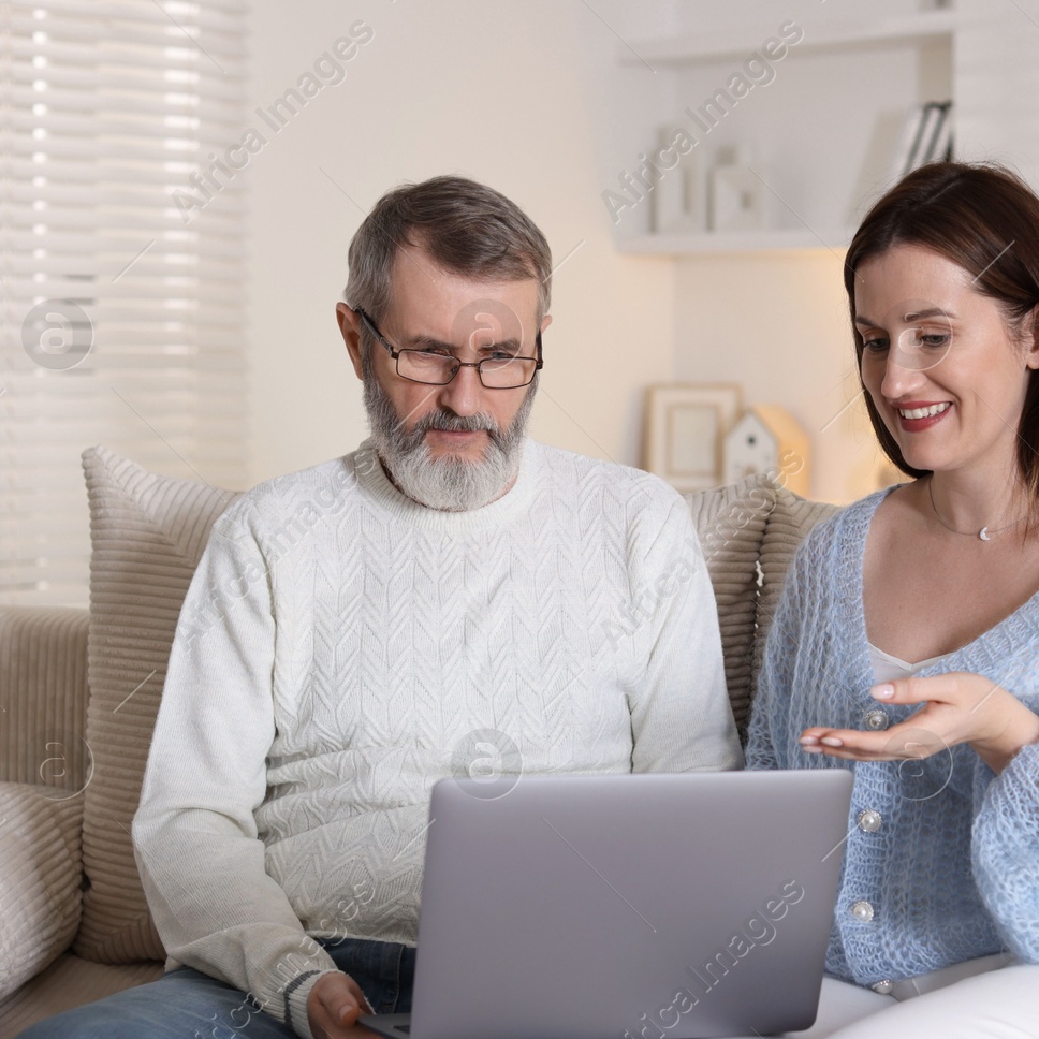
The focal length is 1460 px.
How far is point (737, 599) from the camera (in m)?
1.796
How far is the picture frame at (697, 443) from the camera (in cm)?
371.9
